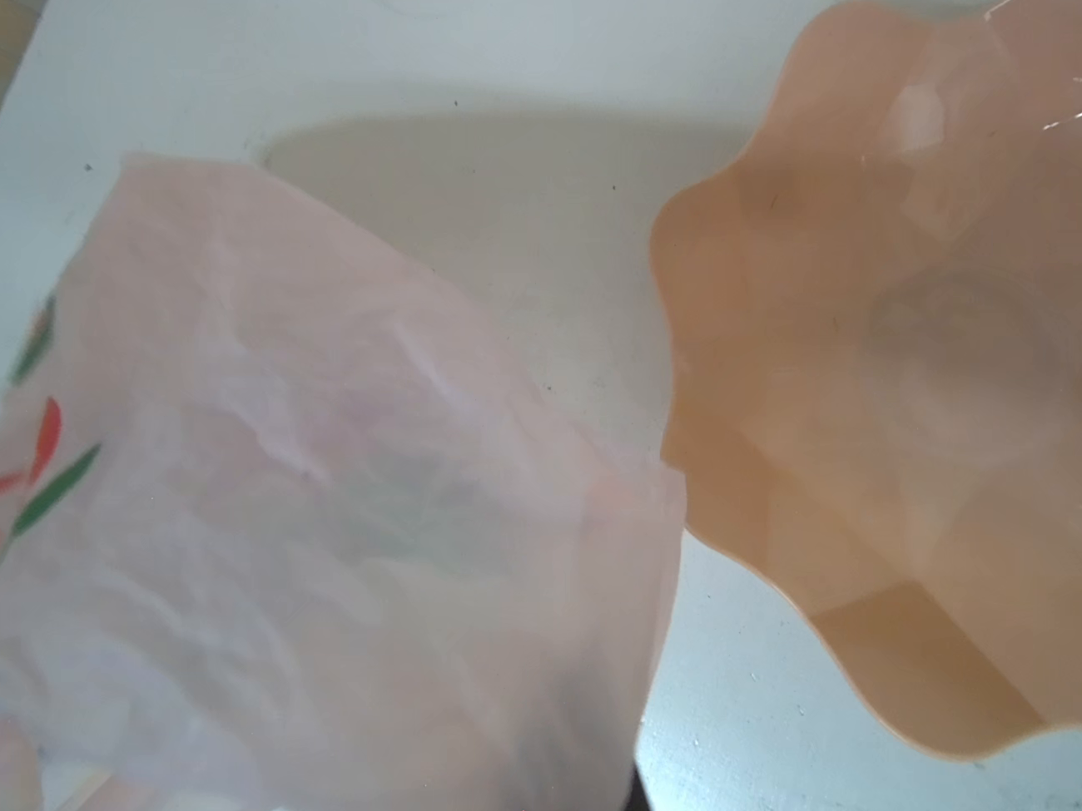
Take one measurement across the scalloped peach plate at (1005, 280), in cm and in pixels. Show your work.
True size ≈ 23.8 cm
Edges: (1002, 2), (1002, 746)
Apparent size = 746 - 2 = 744 px
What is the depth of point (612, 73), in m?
0.316
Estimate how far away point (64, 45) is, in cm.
47.7
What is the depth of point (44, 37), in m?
0.488
